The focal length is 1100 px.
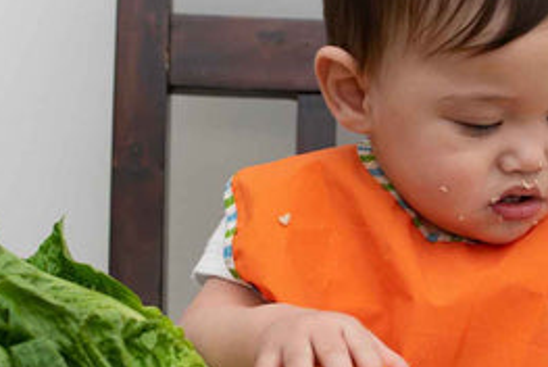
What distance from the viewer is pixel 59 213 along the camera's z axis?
3.91 feet

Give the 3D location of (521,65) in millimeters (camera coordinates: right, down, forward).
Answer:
(177, -84, 784)

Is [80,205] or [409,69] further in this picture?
[80,205]

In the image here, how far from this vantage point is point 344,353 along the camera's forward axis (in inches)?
26.2

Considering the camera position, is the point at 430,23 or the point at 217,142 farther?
the point at 217,142

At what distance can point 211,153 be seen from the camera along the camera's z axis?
47.0 inches

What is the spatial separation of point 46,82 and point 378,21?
468 millimetres

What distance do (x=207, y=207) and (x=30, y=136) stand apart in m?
0.20

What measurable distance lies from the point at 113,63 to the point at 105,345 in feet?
1.77

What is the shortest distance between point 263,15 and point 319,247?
0.33 metres

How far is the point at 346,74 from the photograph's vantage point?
917mm

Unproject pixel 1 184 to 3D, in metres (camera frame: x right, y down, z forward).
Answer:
(-0.29, 0.00, 1.19)

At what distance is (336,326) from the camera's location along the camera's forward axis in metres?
0.69

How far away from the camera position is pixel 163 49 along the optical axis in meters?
1.05

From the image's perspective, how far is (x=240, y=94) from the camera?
1.07 metres

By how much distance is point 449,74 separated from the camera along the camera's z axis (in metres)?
0.81

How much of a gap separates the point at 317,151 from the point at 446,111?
0.73 feet

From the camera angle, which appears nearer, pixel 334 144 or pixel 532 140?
pixel 532 140

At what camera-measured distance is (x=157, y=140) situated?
104cm

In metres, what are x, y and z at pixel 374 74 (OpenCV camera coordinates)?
(0.08, -0.09, 0.88)

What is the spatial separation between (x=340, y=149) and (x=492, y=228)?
0.57ft
